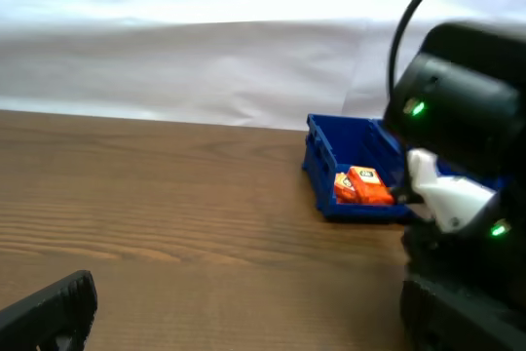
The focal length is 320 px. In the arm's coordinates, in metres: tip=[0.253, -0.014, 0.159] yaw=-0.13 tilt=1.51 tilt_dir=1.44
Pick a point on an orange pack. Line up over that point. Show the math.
Orange pack: pixel (372, 191)
Going straight down, the gripper lands: below the picture
Offset right in the picture ≈ 0.151 m
Offset up in the picture ≈ 0.262 m
Picture right, in the arm's axes = (cos(yaw), sin(yaw)) = (cos(-0.13), sin(-0.13)) = (0.992, -0.130)
Picture up, in the arm's axes = (-sin(yaw), cos(yaw)) = (0.130, 0.992)
Move = offset right × picture right + offset up × picture up = 0.151 × (0.992, -0.130) + 0.262 × (0.130, 0.992) = (0.184, 0.240) m
Target = tip + move = (0.253, -0.014) + (0.184, 0.240) = (0.437, 0.226) m
Distance to move = √(0.184² + 0.240²) = 0.302 m
Lined up to begin with (within 0.02 m)? 0.302 ≥ 0.02, so no
